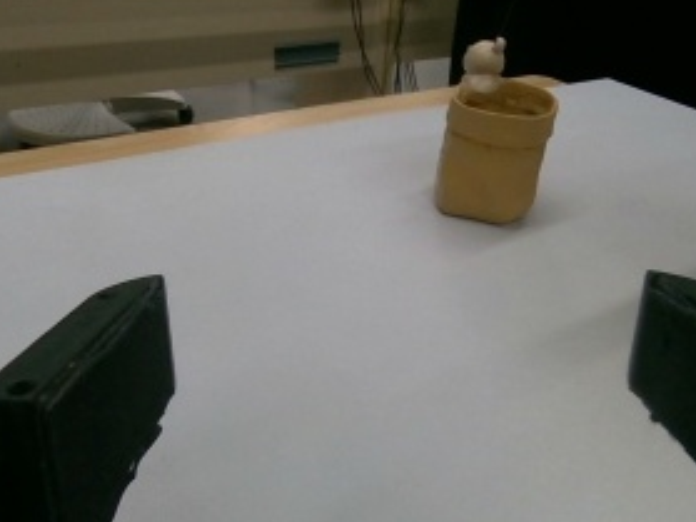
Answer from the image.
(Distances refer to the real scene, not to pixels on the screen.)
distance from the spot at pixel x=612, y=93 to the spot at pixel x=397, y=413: 545 mm
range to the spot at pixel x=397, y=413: 229 mm
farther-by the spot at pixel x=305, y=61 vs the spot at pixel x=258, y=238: 1209 mm
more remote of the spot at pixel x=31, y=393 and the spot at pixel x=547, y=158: The spot at pixel x=547, y=158
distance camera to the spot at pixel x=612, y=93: 620 mm
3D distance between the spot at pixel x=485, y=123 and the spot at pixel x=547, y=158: 162 mm
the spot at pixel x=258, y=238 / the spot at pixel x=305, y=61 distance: 1331 mm
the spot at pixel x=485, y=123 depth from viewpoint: 321 mm
